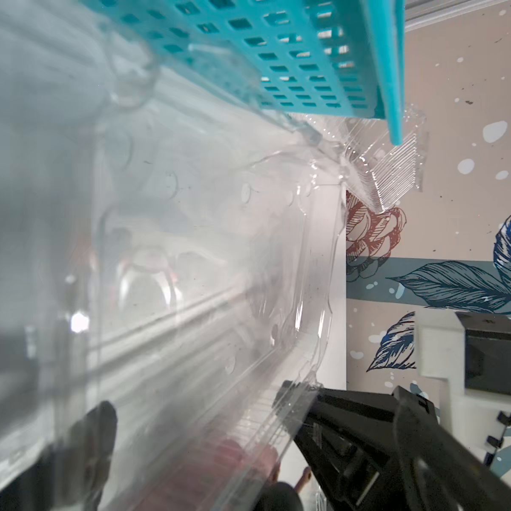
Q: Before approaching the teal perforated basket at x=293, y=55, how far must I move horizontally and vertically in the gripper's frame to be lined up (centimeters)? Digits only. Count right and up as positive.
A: 1.5, 10.0
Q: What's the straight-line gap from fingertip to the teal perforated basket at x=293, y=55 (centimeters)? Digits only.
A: 12.2
